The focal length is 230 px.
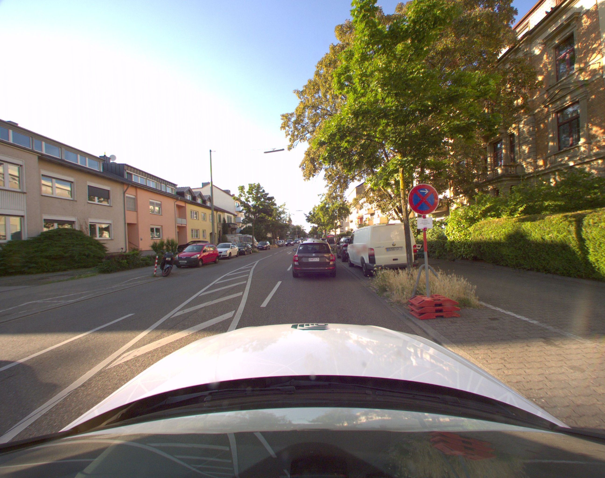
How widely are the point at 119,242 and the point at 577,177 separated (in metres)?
33.1

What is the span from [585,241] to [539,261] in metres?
1.47

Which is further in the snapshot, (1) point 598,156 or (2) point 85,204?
(2) point 85,204

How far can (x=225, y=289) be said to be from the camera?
7096mm

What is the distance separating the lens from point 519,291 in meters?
5.33

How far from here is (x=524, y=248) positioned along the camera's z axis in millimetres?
6929

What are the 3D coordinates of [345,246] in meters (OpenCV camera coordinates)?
(2.37, 0.52, 13.97)

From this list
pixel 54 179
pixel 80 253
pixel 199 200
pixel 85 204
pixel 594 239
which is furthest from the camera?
pixel 199 200

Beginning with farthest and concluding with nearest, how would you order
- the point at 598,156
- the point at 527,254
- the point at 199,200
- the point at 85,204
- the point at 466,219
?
the point at 199,200, the point at 85,204, the point at 598,156, the point at 466,219, the point at 527,254

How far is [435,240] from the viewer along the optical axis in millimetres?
12045

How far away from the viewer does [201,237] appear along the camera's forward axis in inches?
1515

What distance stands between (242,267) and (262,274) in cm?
346

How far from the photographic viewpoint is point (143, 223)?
82.9 feet

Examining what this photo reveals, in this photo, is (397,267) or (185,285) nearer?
(397,267)

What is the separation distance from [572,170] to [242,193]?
1131 inches

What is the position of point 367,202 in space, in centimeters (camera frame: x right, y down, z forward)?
(501, -292, 1879)

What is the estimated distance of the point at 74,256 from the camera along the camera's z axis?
14.5m

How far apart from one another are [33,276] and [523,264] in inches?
874

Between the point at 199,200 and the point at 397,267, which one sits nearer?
the point at 397,267

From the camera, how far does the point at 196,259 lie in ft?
47.0

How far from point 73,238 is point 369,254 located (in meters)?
19.4

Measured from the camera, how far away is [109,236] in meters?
21.2

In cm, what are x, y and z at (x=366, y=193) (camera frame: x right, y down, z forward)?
(528, -380, 1986)
